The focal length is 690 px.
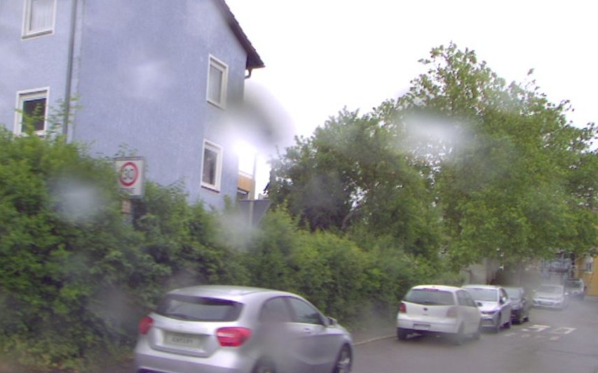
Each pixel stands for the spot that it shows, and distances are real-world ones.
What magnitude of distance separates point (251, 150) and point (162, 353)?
762cm

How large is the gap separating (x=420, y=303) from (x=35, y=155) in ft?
37.9

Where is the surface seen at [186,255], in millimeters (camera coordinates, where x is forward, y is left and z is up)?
(12200, 2014, -1180)

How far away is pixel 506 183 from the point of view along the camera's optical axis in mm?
51285

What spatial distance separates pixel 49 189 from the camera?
9.36 meters

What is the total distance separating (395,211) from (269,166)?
518 centimetres

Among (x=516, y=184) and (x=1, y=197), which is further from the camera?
(x=516, y=184)

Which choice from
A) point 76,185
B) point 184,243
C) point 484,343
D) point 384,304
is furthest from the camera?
point 384,304

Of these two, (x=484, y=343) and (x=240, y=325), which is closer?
(x=240, y=325)

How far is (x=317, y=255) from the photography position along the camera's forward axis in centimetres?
1723

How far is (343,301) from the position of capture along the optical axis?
18.4m

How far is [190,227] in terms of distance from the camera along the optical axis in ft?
40.5

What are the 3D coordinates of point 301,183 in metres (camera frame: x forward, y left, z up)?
(27.54, -0.05, 0.10)

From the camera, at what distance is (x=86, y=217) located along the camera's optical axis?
9.75m

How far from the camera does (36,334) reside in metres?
9.26

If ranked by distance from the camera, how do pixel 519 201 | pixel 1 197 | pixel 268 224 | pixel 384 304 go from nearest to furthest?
pixel 1 197, pixel 268 224, pixel 384 304, pixel 519 201

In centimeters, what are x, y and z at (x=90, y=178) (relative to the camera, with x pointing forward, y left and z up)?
(1020, 312, 13)

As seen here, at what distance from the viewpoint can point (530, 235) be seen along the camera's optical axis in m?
45.7

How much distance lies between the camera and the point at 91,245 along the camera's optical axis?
9.70 meters

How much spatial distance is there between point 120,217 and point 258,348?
3241 mm

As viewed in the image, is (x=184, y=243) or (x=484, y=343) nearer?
(x=184, y=243)

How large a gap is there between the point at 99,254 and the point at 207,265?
3.06m

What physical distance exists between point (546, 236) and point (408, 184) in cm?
2560
